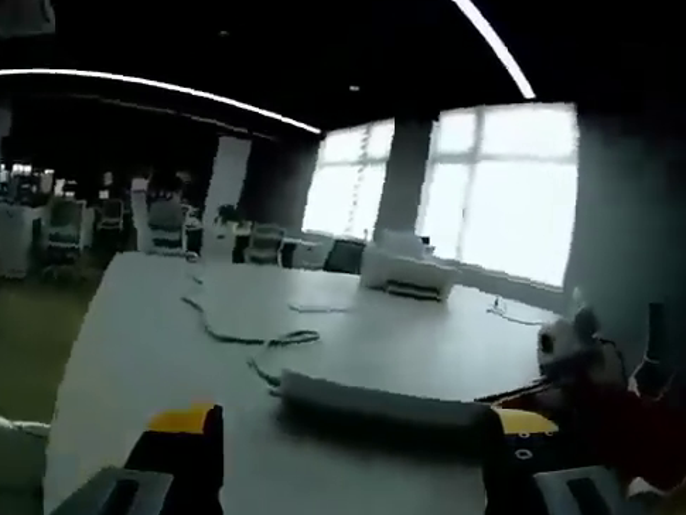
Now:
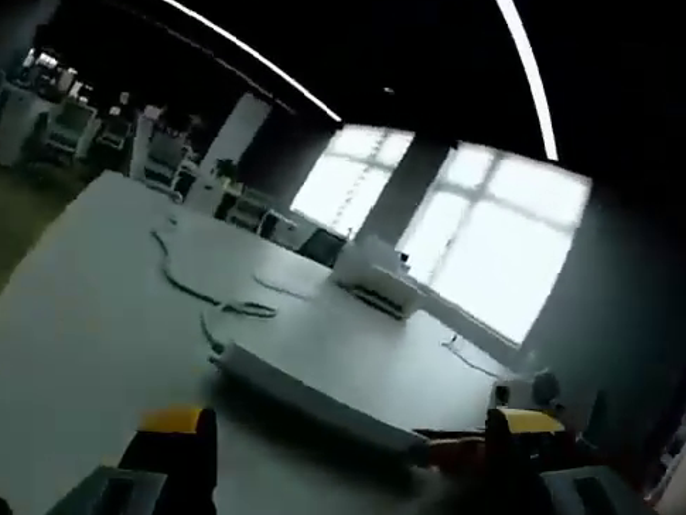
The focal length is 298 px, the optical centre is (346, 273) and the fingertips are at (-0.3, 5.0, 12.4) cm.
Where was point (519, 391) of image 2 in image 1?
[561, 334]
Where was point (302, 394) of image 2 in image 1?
[362, 398]
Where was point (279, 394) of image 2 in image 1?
[341, 404]
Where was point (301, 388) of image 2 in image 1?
[361, 393]
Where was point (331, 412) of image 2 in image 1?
[394, 406]
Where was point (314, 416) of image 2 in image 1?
[380, 413]
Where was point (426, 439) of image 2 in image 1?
[488, 404]
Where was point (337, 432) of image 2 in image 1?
[403, 423]
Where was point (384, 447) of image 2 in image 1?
[449, 426]
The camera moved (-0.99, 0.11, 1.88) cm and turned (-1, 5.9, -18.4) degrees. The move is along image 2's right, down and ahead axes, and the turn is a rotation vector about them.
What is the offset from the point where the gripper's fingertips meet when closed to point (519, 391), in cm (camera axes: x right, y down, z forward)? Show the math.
Match in image 1: (561, 334)
Lens distortion: too large to triangulate
Depth by eye ≈ 26.1 cm
Right of the camera ≈ 18.6 cm
Down from the camera ≈ 12.6 cm
From the fingertips = (right, down, depth) - fingertips = (18.6, 12.6, 26.1) - (-0.3, 5.0, 12.4) = (18.9, 7.6, 13.7) cm
Would closing now pinch that exact spot? no
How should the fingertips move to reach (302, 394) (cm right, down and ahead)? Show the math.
Match in image 1: (362, 398)
Lens distortion: too large to triangulate
Depth by eye ≈ 24.5 cm
Right of the camera ≈ -3.9 cm
Down from the camera ≈ 10.7 cm
From the fingertips = (right, down, depth) - fingertips = (-3.9, 10.7, 24.5) - (-0.3, 5.0, 12.4) = (-3.6, 5.7, 12.1) cm
Would closing now pinch that exact spot? no
